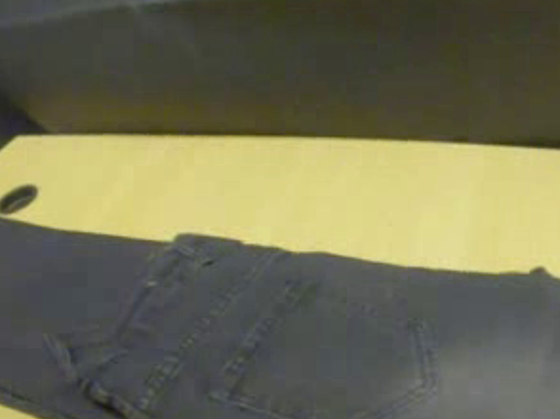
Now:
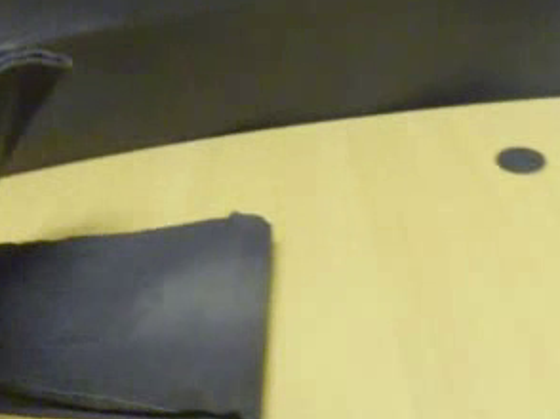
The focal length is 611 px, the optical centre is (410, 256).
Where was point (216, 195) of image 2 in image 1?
[506, 226]
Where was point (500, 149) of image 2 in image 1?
out of view
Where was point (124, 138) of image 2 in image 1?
[399, 125]
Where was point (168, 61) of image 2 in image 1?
[477, 46]
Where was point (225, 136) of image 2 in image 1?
[524, 148]
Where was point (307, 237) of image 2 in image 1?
out of view
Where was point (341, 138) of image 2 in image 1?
out of view
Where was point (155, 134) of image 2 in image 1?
[439, 129]
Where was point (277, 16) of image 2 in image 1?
out of view
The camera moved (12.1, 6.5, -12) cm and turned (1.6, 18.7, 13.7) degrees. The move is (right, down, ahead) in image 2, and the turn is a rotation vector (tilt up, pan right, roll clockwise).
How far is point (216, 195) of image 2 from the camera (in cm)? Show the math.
In image 1: (506, 226)
Lens distortion: too large to triangulate
Estimated depth ≈ 64.2 cm
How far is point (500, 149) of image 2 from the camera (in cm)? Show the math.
In image 1: out of view, so can't triangulate
Estimated depth ≈ 68.7 cm
